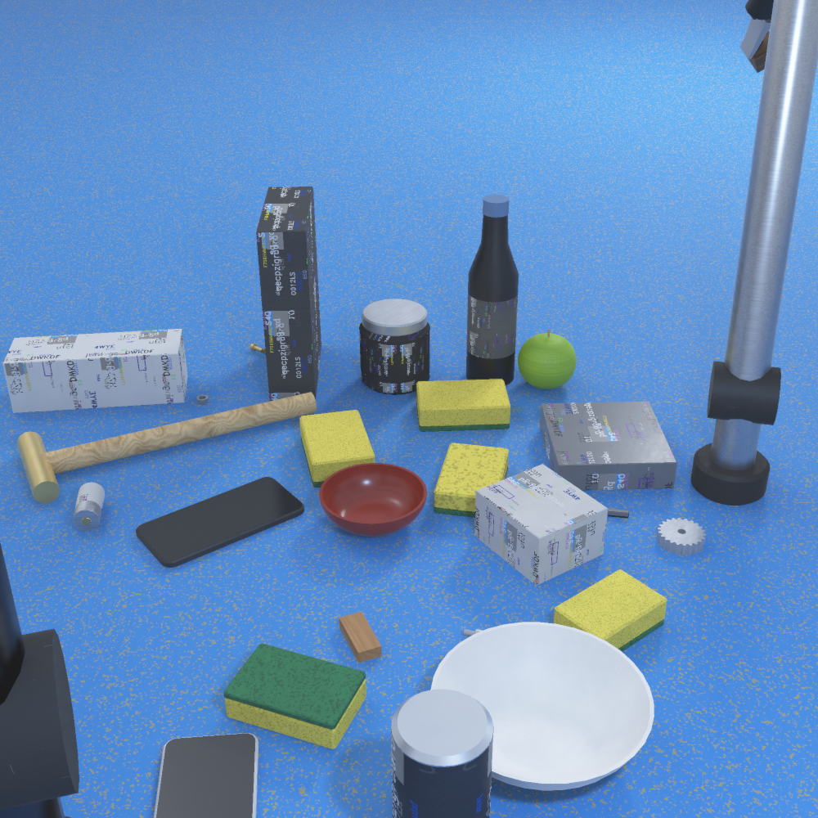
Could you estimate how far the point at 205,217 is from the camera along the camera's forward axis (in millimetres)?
1874

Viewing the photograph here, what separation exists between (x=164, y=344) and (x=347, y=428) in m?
0.264

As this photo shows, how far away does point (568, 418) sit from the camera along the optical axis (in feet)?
3.978

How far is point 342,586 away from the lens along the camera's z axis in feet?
3.321

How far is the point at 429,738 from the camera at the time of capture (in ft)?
2.266

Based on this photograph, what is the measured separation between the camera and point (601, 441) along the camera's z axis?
117.0 centimetres

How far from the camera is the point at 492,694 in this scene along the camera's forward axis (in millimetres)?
880

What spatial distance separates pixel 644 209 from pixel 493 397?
2.565ft

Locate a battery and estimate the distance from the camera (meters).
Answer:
[88,506], 1.083 meters

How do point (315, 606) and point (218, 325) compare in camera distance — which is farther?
point (218, 325)

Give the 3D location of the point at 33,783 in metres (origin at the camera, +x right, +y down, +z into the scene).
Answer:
(-0.205, 0.204, 0.597)

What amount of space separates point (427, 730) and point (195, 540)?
0.434m

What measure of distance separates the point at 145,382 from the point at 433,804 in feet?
2.431

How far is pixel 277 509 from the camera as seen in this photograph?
110.7 centimetres

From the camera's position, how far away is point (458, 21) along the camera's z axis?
339.3 cm

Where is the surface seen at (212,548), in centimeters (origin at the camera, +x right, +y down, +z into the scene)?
(-19.0, 13.5, 105.6)

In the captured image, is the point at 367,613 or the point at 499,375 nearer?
the point at 367,613

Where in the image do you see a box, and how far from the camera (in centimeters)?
(289,290), 123.9 centimeters
